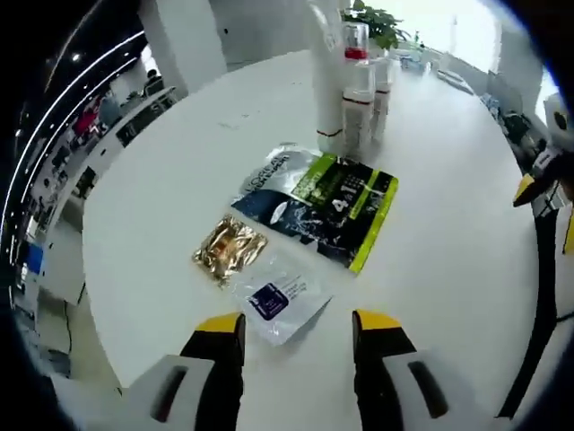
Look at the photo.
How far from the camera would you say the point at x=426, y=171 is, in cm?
It's about 19.1cm away.

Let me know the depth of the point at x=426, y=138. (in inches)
The camera is 8.9in from the point at x=426, y=138.

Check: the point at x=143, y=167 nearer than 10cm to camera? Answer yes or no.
no

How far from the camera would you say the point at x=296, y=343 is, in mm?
127mm.

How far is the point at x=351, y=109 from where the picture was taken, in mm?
Estimated at 149mm.

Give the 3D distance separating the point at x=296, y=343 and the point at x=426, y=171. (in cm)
It comes to 24.0cm.

